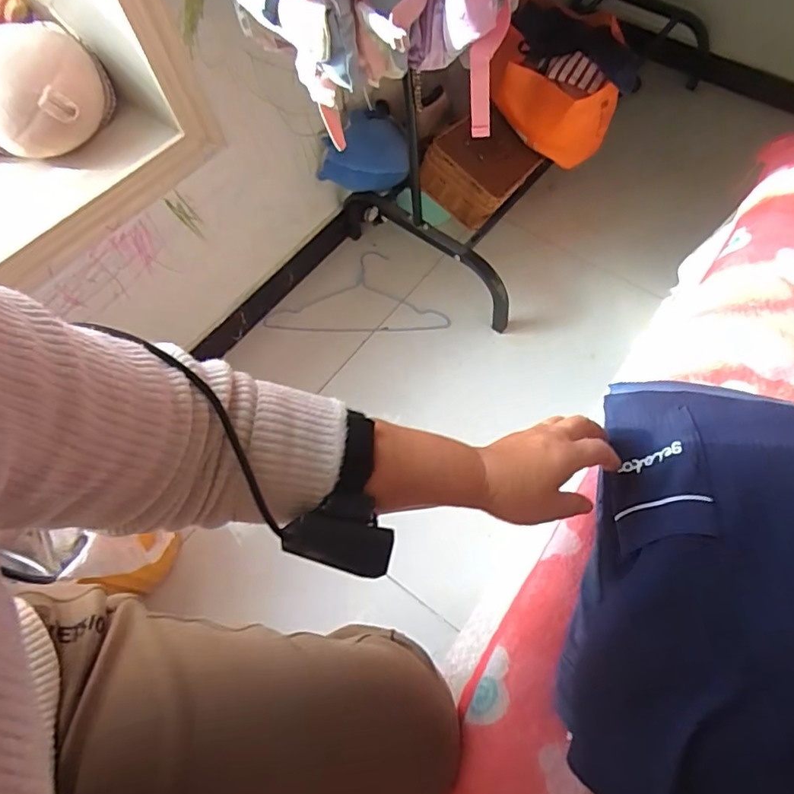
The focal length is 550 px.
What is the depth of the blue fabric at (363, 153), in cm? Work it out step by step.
Edges: (318, 170), (409, 170)
True size ≈ 18.0 cm
Size in the image = 409 - 318 = 91 px
Depth = focal length * true size / size in the image = 550 * 18.0 / 91 = 108.8 cm
